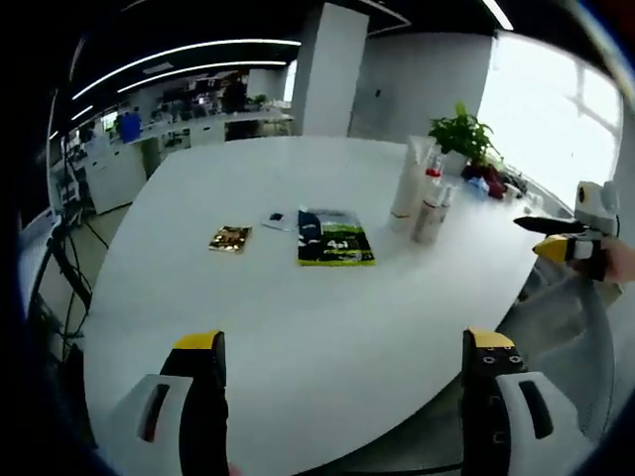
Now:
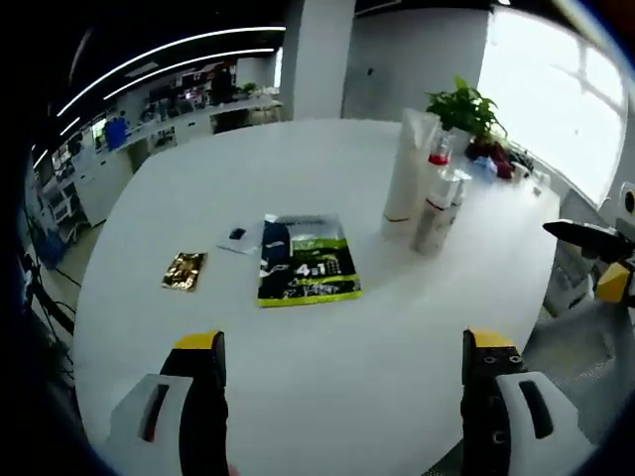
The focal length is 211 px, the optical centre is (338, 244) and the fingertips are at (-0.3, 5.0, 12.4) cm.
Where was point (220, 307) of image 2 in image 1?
[266, 266]
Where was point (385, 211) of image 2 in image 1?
[392, 209]
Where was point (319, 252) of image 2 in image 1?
[343, 234]
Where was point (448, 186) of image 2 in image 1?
[440, 191]
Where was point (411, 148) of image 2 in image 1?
[413, 164]
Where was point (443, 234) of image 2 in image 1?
[435, 229]
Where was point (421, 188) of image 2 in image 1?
[419, 193]
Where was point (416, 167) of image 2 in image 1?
[416, 177]
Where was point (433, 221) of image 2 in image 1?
[426, 217]
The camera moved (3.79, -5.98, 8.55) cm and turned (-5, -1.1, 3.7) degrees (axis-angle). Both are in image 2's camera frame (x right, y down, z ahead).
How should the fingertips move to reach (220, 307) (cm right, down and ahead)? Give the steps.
Same point in image 1: (266, 266)
Lens distortion: too large to triangulate
Estimated depth ≈ 20.1 cm
Right of the camera ≈ -13.2 cm
Down from the camera ≈ 7.2 cm
Offset = (right, down, depth) - fingertips = (-13.2, 7.2, 20.1) - (-0.3, 5.0, 12.4) = (-12.9, 2.2, 7.7) cm
Between the fingers? no
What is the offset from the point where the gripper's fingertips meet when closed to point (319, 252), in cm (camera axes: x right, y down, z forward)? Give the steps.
Same point in image 1: (343, 234)
Lens distortion: small
Corrected for the turn = (343, 234) rotated by (5, 1.1, -3.7) degrees = (346, 215)
Parallax in y = 215 - 252 = -37 px
Pixels from centre = 215 - 244 = -29 px
Depth = (focal length × move down - pixels from centre × move ahead) / parallax = (211 × (-5.98) - (-29) × 8.55) / (-37) = (-1261.78 - (-247.95)) / (-37) = -1013.83 / (-37) = 27.4 cm
Right of the camera = (x - centre x) × depth / focal length = (319 - 338) × 27.4 / 211 = -2.5 cm
Down from the camera = (y - centre y) × depth / focal length = (252 - 244) × 27.4 / 211 = 1.0 cm
Offset = (right, down, depth) - fingertips = (-2.5, 1.0, 27.4) - (-0.3, 5.0, 12.4) = (-2.2, -4.0, 15.0) cm
Between the fingers? no
